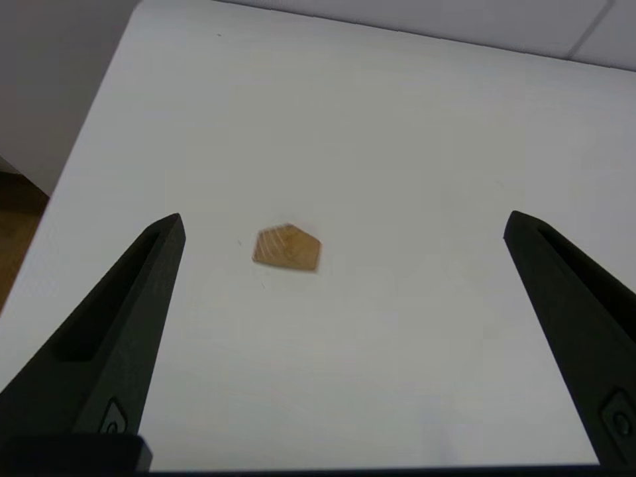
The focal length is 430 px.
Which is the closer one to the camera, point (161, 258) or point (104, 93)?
point (161, 258)

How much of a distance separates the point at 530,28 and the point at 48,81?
57.9 centimetres

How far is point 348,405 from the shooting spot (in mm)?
284

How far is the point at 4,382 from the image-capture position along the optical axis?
27.5 centimetres

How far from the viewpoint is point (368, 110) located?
14.70 inches

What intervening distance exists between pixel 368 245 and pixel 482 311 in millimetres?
98

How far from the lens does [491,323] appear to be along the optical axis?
1.022ft

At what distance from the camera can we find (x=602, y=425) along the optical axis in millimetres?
81

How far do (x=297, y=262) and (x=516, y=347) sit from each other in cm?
17.0

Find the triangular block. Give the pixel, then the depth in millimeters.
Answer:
(287,247), 300 millimeters

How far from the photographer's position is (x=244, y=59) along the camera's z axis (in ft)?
1.26

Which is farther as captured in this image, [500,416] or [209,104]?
[209,104]

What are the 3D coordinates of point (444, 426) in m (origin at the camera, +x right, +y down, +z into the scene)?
(0.085, 0.127, 0.283)

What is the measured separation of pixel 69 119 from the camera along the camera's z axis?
2.127ft

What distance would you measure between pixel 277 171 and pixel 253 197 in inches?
1.16

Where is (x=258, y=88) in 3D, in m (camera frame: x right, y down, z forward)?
(-0.052, -0.131, 0.374)

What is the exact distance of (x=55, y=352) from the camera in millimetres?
75

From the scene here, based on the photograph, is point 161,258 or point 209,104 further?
point 209,104
